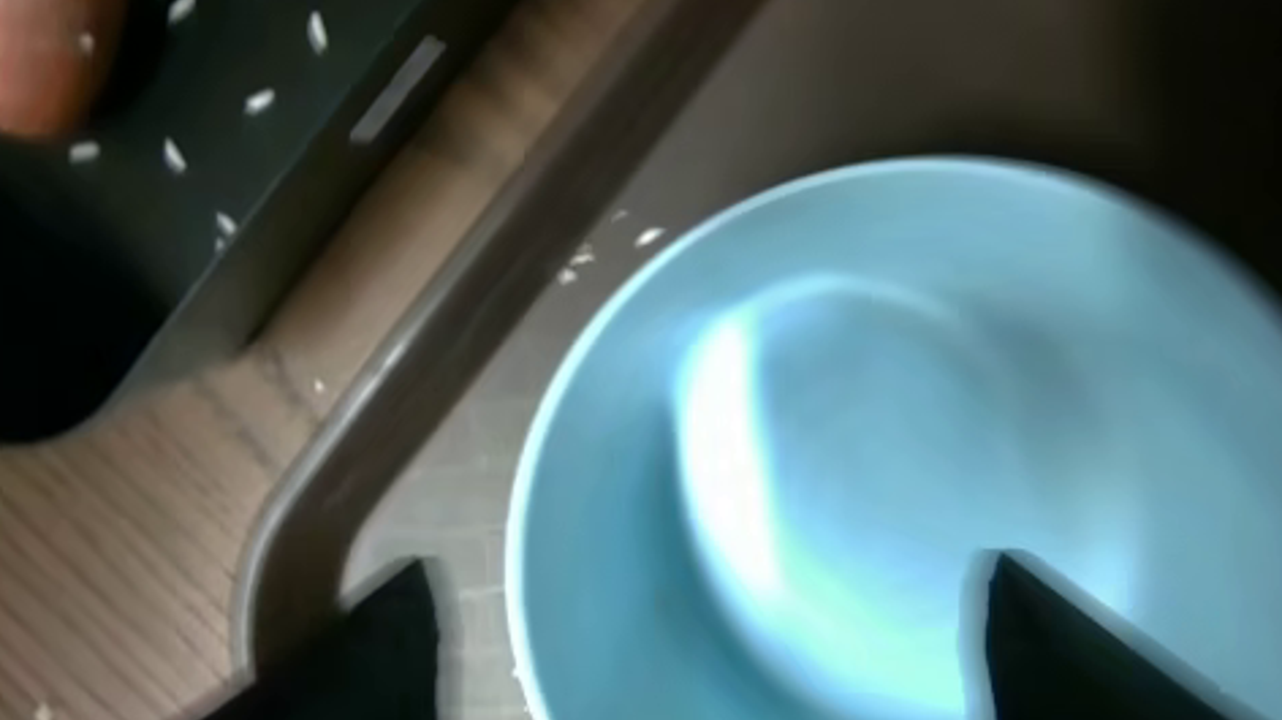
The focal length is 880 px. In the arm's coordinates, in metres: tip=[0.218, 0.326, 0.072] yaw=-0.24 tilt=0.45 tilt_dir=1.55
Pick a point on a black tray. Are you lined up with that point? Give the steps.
Black tray: at (42, 289)
Where the gripper would land: (733, 493)
Error right in the image: about -0.149 m
Error up in the image: about 0.039 m
Image right, in the arm's axes = (cos(yaw), sin(yaw)) = (cos(-0.24), sin(-0.24)) = (0.971, -0.238)
Image up, in the arm's axes = (-sin(yaw), cos(yaw)) = (0.238, 0.971)
Move = error right * image right + error up * image up = -0.149 * (0.971, -0.238) + 0.039 * (0.238, 0.971) = (-0.135, 0.073) m
Target = tip + move = (0.218, 0.326) + (-0.135, 0.073) = (0.083, 0.399) m
Distance to move = sqrt((-0.135)^2 + 0.073^2) = 0.153 m
Lined up (within 0.02 m)? 0.153 >= 0.02, so no
